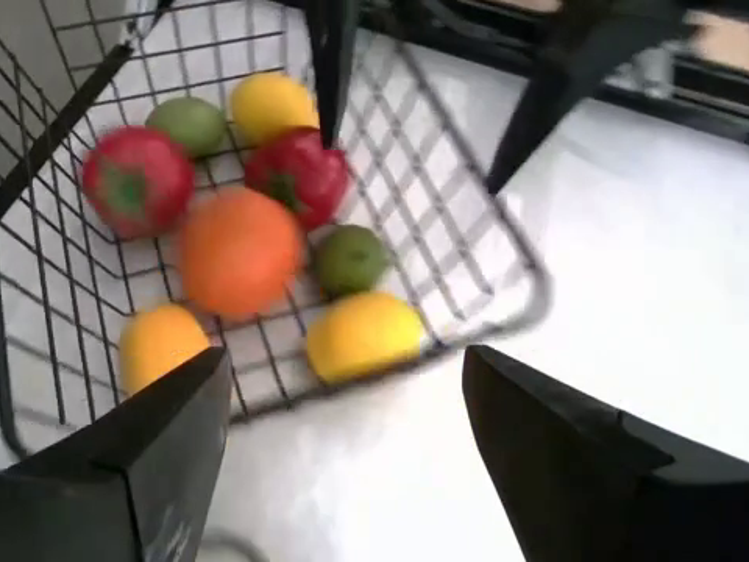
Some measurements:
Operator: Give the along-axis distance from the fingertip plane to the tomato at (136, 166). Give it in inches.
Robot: 8.7 inches along the approach axis.
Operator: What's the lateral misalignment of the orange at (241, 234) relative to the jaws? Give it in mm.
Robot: Just about 44 millimetres left.
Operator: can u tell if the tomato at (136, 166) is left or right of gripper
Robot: Confirmed: left.
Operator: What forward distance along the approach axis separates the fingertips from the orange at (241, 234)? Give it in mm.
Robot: About 175 millimetres.
